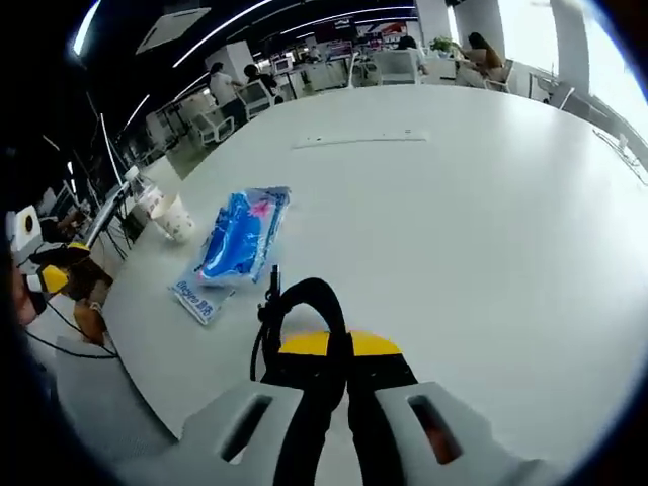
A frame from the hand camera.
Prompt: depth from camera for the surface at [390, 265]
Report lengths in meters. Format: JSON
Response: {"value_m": 0.206}

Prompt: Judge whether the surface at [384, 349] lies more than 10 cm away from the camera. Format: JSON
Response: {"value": false}

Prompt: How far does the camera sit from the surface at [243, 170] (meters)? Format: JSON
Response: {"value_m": 0.456}

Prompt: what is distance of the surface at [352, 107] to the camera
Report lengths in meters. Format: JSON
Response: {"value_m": 0.573}

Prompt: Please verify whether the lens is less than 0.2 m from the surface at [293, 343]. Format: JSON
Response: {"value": true}

